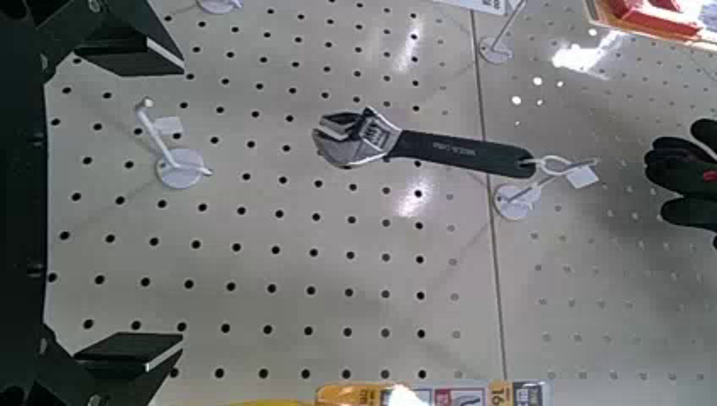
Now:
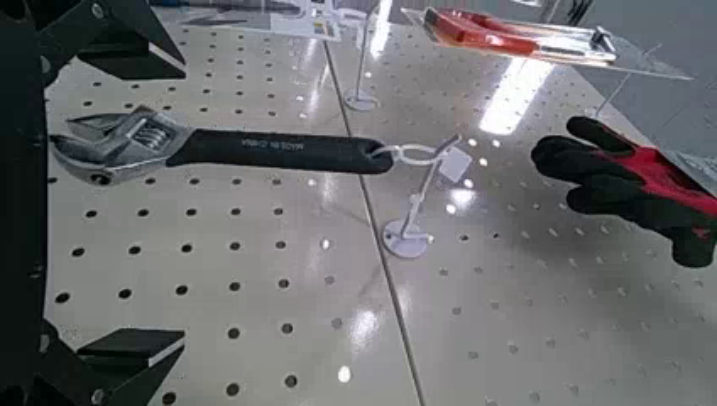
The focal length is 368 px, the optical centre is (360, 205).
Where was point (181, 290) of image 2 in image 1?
[349, 219]
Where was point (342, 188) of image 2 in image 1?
hidden
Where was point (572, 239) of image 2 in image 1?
[650, 224]
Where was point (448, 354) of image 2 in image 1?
[525, 298]
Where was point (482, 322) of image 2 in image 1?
[555, 280]
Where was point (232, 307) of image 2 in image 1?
[383, 238]
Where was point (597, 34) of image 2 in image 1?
out of view
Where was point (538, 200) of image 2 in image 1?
[632, 182]
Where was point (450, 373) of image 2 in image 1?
[523, 311]
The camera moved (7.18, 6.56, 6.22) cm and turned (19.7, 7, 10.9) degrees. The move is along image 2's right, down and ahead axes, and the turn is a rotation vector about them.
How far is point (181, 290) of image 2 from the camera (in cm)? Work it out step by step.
Same point in image 1: (349, 219)
Lens distortion: small
With the camera's turn undone = (349, 219) rotated by (-19.7, -7, -10.9) degrees = (317, 360)
Disparity in x = 317 - 181 = 136 px
Pixels from centre = 317 - 360 = -43 px
Depth = (focal length * move right - pixels from centre * move ahead) / disparity = (368 * 7.18 - (-43) * 6.22) / 136 = (2642.24 - (-267.46)) / 136 = 2909.7 / 136 = 21.4 cm
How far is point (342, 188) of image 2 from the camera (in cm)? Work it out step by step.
Same point in image 1: hidden, so can't triangulate
Estimated depth ~ 29.2 cm
